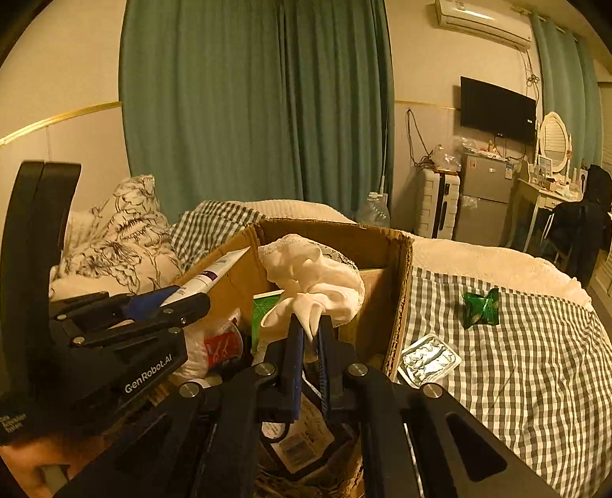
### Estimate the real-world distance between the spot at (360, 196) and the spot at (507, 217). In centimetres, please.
Around 136.1 centimetres.

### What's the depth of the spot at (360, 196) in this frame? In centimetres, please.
Around 214.1 centimetres.

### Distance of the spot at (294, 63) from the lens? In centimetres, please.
Around 171.1 centimetres.

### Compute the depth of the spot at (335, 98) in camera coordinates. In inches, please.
Around 71.3 inches.

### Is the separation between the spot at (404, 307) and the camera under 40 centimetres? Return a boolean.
True

